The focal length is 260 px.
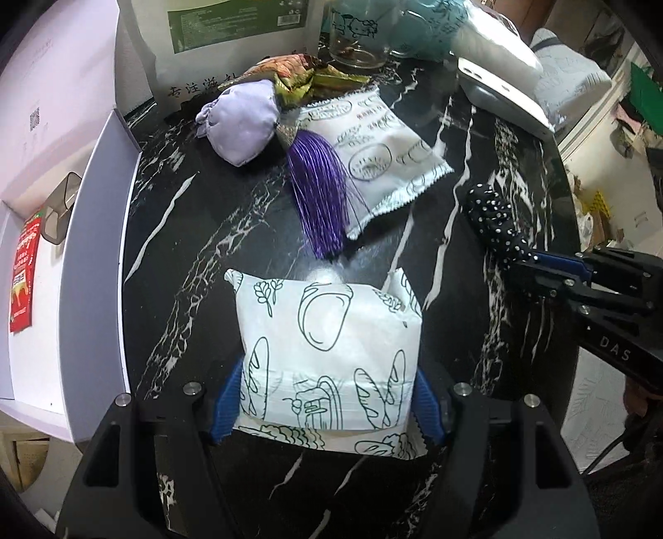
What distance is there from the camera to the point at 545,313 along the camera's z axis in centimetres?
16.0

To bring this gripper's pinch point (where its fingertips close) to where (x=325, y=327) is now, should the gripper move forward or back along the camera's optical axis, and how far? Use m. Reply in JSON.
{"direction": "back", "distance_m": 0.051}

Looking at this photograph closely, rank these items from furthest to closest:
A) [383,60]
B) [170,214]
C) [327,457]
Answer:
[383,60] → [170,214] → [327,457]

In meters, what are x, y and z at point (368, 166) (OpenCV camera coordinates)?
(0.025, -0.064, 0.150)

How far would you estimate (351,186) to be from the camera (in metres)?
0.15

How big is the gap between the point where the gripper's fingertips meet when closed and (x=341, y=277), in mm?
41

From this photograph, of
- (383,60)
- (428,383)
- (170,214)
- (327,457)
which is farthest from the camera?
(383,60)

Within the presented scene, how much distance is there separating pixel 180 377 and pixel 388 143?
19.9 centimetres

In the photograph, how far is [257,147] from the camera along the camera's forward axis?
15.6 cm

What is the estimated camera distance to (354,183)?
0.15m

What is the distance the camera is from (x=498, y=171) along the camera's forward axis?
21.7 cm

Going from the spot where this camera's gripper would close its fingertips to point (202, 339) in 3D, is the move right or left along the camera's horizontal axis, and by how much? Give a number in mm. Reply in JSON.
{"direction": "left", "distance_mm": 77}

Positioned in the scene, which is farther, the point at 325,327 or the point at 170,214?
the point at 170,214

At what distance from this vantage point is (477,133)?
236mm

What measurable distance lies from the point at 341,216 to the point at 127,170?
197 mm

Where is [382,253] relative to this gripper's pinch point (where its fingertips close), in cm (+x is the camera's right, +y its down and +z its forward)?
(3.5, -4.5, 3.5)

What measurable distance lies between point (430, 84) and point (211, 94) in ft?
0.92

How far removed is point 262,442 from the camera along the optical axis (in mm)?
120

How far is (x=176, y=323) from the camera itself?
0.14 metres

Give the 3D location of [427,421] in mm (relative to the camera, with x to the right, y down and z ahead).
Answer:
(31, 48, 66)

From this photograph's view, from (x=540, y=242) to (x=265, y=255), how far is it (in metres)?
0.26

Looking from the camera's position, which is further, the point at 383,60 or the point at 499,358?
the point at 383,60

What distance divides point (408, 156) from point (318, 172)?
0.06 meters

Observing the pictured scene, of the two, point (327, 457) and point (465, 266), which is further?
point (465, 266)

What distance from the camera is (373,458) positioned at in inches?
4.77

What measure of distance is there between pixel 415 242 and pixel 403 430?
125 mm

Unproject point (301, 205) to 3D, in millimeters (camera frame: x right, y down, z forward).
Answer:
(-17, -40, 158)
